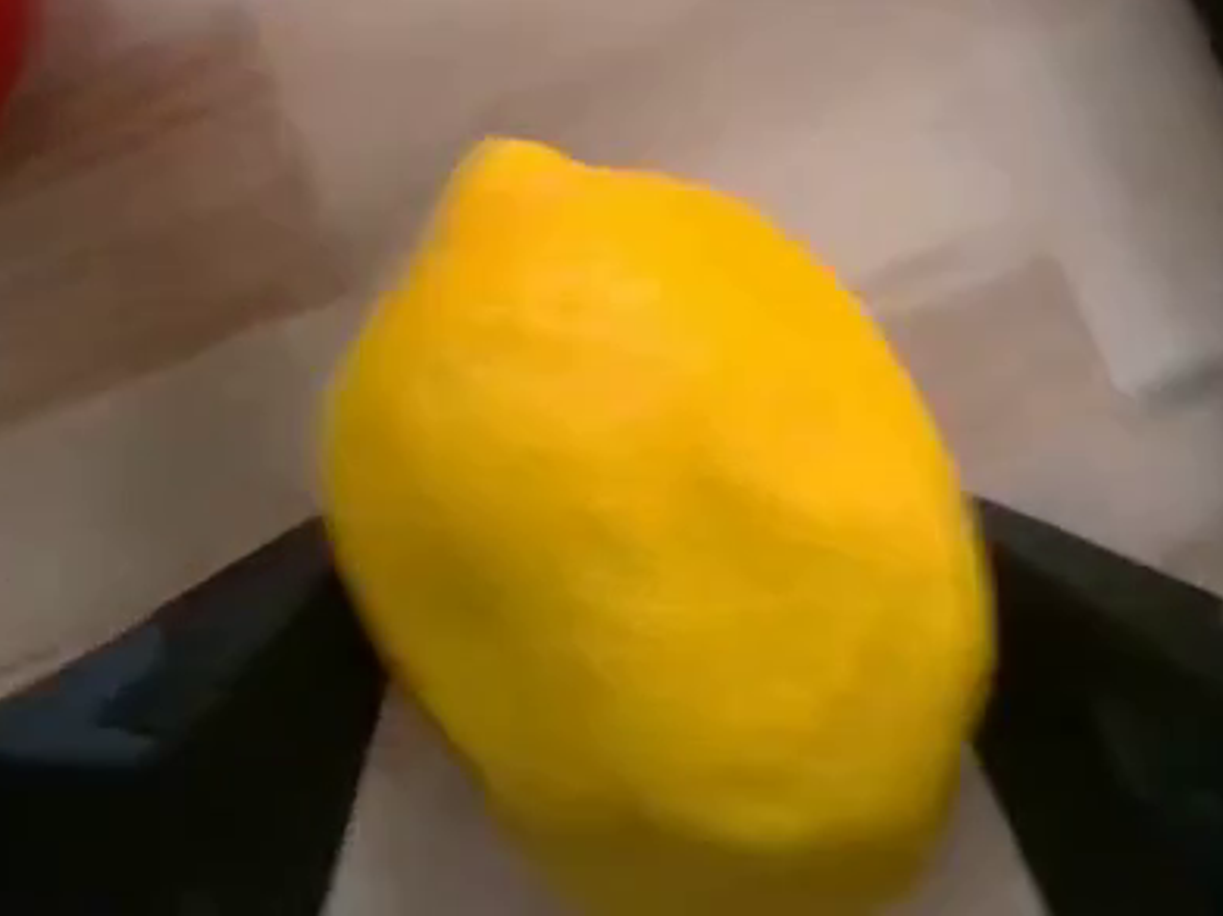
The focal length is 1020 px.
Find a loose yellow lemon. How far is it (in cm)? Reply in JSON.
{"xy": [652, 542], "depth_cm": 7.7}
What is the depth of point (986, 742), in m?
0.092
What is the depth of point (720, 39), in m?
0.117
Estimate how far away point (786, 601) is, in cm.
7.7
